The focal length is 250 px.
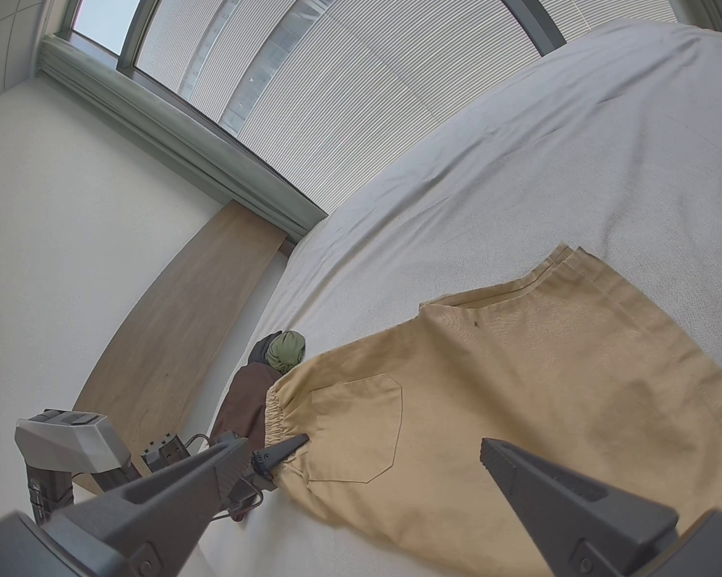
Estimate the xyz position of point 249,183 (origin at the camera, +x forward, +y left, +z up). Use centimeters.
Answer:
(122.9, 58.1, 55.5)

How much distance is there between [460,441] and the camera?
0.577 ft

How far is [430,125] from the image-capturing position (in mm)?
1033

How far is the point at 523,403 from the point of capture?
15.9 cm

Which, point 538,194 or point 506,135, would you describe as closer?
point 538,194

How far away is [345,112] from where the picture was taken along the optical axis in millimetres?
1063

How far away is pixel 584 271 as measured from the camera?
0.588 feet

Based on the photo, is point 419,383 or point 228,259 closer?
point 419,383

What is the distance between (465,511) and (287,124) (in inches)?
57.86

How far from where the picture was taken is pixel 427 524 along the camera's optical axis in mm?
136

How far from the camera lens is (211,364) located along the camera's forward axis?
90.2 centimetres

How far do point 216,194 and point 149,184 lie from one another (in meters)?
0.38

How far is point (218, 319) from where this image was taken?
39.83 inches

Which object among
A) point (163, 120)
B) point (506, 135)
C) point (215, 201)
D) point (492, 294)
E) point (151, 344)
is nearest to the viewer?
point (492, 294)

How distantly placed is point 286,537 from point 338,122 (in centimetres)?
141.8

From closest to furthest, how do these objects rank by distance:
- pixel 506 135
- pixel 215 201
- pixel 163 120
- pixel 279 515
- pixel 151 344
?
1. pixel 279 515
2. pixel 506 135
3. pixel 151 344
4. pixel 163 120
5. pixel 215 201

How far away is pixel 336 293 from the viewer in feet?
1.95

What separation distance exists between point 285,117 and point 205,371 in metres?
1.22

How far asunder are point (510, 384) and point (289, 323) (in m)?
0.61

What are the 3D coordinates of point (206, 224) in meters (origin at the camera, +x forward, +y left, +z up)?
(1.181, 0.791, 0.341)

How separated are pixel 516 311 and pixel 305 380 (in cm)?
26.8

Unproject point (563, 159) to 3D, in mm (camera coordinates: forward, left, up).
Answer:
(283, -286, 192)

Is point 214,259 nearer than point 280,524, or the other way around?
point 280,524
